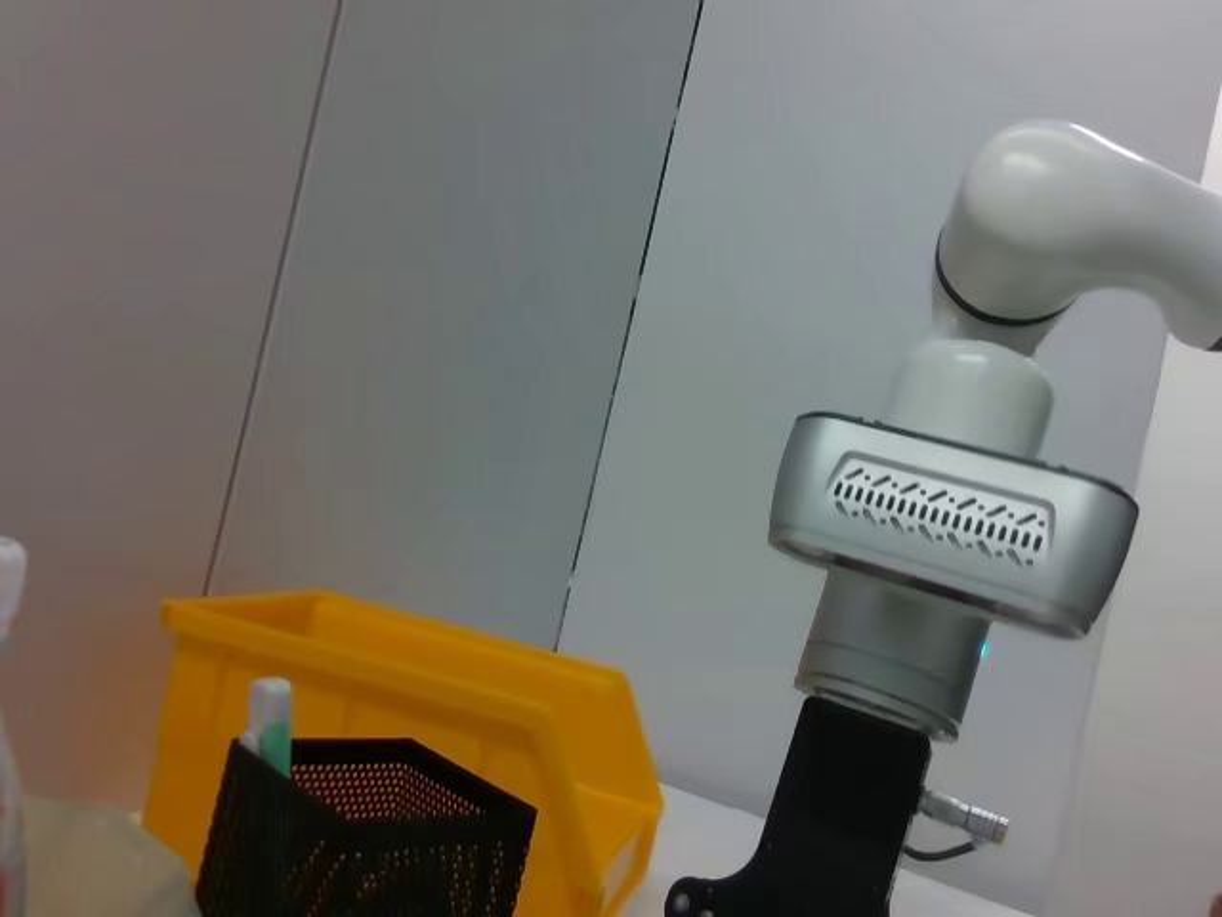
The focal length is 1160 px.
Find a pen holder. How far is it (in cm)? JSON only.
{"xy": [379, 830], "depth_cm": 31.9}
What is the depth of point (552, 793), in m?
0.46
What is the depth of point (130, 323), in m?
0.53
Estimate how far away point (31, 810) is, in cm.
42.7
